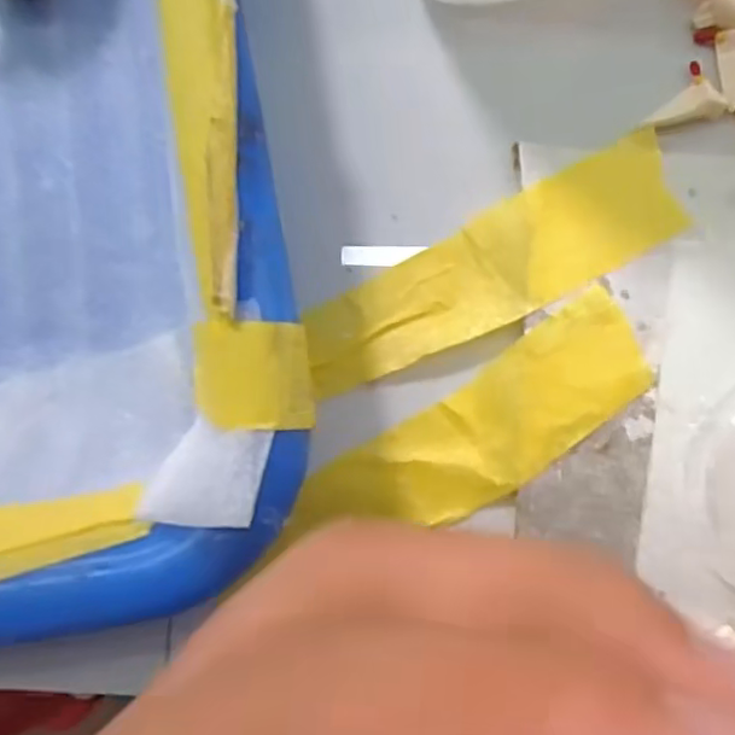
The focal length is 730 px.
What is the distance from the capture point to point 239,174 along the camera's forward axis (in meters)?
0.107

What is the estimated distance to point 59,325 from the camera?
0.138m

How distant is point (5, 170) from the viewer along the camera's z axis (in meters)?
0.139

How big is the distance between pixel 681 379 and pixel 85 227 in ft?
0.360

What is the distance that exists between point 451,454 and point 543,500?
17 millimetres

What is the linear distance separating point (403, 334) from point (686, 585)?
0.063 meters

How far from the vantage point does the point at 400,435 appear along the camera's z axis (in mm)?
130

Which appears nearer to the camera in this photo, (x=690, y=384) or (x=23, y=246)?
(x=690, y=384)

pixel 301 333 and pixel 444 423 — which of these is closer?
pixel 301 333

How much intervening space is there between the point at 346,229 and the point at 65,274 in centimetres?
5.2

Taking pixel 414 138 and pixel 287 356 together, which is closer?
pixel 287 356

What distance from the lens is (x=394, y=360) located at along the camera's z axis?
0.130 metres

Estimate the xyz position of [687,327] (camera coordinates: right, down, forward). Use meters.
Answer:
(0.054, -0.007, 0.120)

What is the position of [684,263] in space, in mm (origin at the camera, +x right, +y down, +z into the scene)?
(55, -18, 121)

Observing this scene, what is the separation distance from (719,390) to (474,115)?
6.6 centimetres

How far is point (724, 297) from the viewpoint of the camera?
12.0cm

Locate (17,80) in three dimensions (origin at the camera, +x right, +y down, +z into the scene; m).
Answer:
(-0.065, -0.054, 0.140)

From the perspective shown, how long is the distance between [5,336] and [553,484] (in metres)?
0.101

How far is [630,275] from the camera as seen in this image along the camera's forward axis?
0.405ft

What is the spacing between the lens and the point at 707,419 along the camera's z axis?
0.117 metres

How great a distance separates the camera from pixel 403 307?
0.132m
